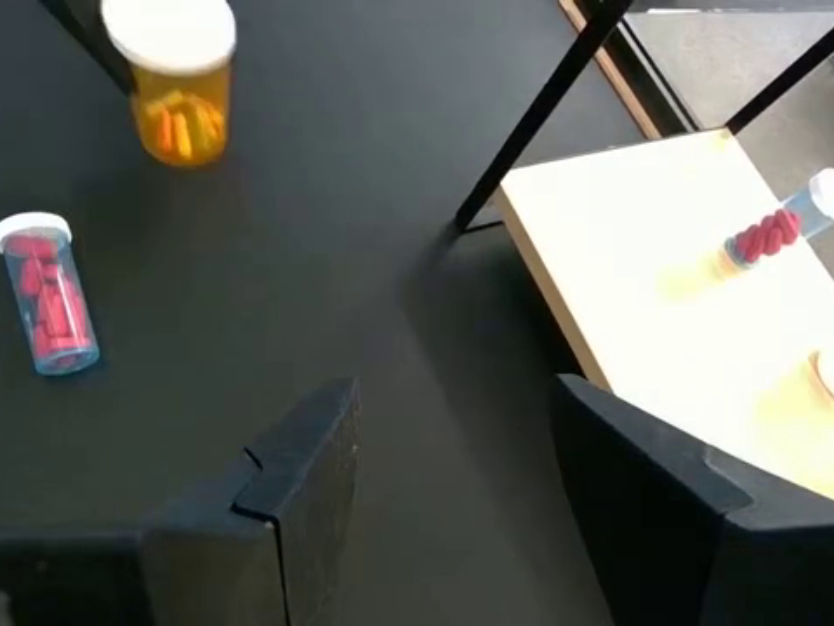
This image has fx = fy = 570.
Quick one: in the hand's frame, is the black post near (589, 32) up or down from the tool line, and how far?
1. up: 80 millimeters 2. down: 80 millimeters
1
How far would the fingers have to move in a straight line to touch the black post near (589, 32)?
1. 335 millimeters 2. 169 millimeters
2
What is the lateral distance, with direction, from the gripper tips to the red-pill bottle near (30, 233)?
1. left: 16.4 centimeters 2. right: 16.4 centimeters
1
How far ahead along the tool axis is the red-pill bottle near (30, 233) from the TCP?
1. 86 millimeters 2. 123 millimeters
2
